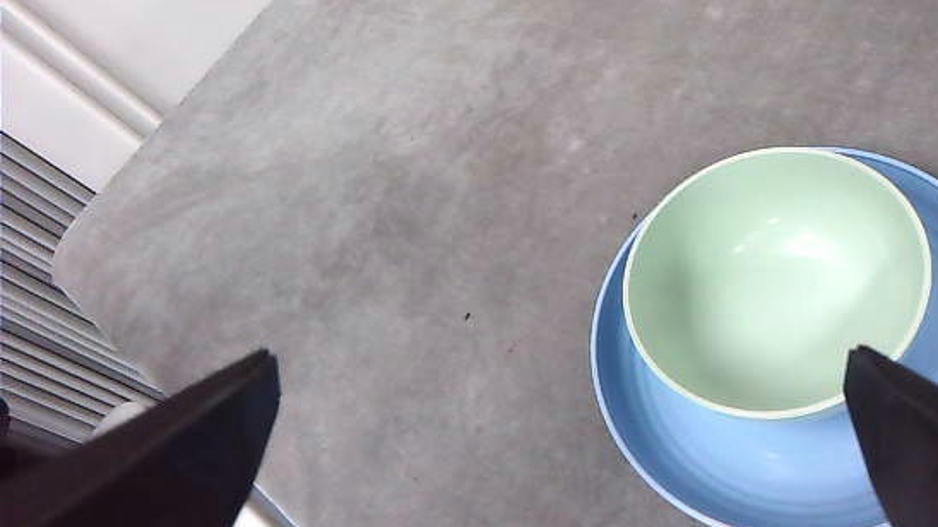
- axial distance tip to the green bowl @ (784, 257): 26.3cm
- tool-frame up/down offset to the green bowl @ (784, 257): down by 11.0cm
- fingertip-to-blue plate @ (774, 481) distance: 26.5cm
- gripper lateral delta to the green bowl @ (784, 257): right by 11.8cm
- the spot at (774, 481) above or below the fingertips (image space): below
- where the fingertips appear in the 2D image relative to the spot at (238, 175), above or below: below
